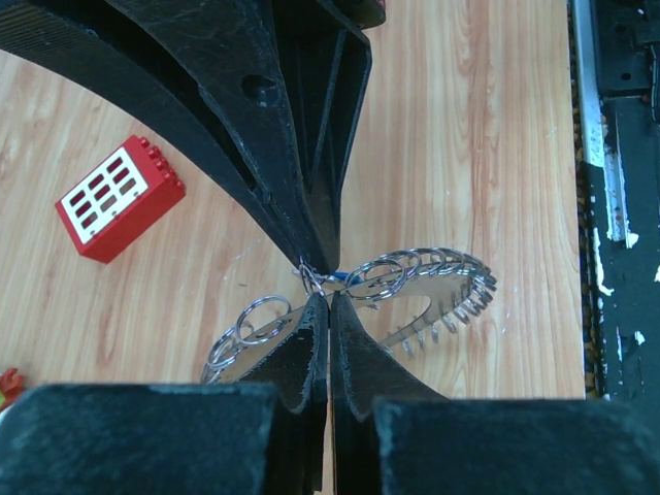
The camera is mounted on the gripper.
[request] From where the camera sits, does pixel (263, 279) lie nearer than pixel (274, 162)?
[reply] no
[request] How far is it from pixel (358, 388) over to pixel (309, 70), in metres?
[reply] 0.094 metres
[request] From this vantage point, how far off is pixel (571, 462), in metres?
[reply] 0.031 metres
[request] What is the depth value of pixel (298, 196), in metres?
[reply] 0.128 metres
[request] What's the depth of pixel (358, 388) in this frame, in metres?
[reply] 0.076 metres
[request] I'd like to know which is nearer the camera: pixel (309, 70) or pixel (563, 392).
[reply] pixel (309, 70)
